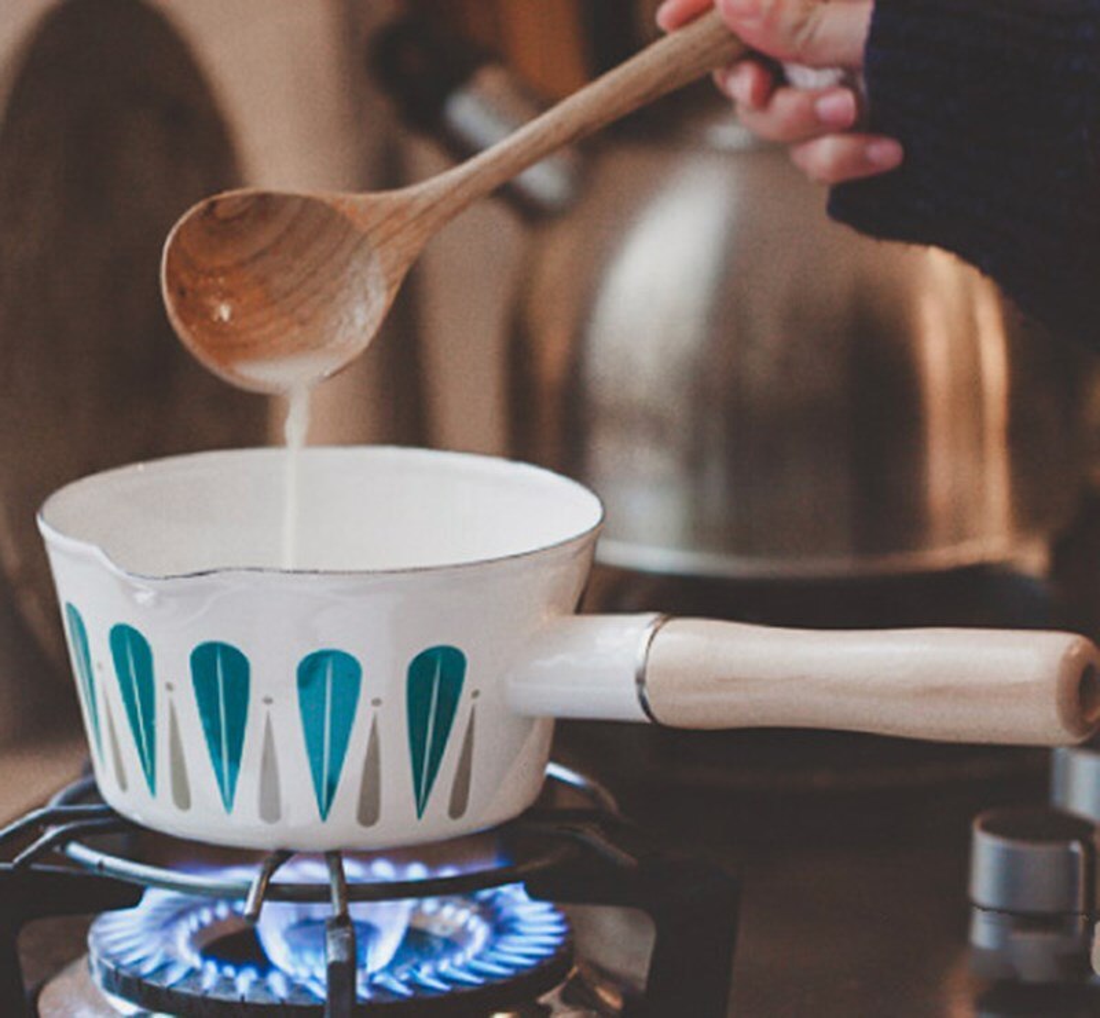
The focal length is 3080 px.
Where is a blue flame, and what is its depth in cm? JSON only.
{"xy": [299, 941], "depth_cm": 77.3}
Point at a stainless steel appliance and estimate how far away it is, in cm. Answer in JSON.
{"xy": [755, 355], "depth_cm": 97.9}
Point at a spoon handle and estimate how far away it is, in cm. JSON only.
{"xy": [586, 113], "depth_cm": 83.7}
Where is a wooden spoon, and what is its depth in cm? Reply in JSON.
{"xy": [367, 244], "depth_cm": 81.7}
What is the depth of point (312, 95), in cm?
112.2
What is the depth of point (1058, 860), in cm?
84.4
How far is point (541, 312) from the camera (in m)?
1.032
